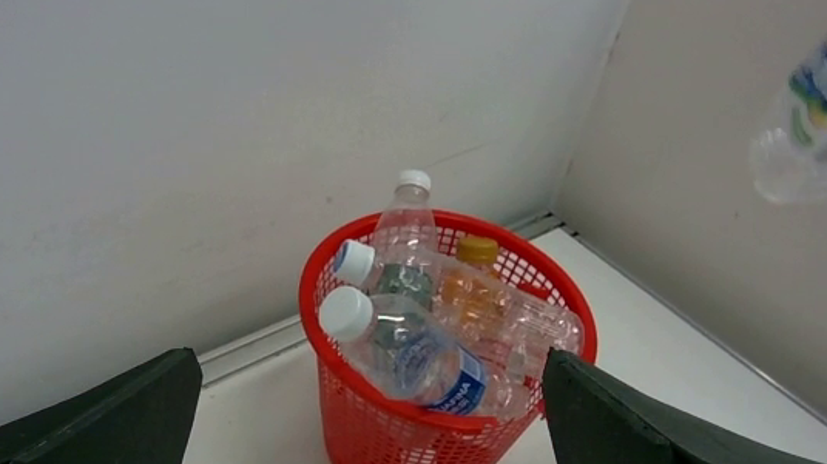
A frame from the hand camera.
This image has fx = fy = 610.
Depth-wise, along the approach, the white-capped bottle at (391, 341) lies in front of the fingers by 5.6 in.
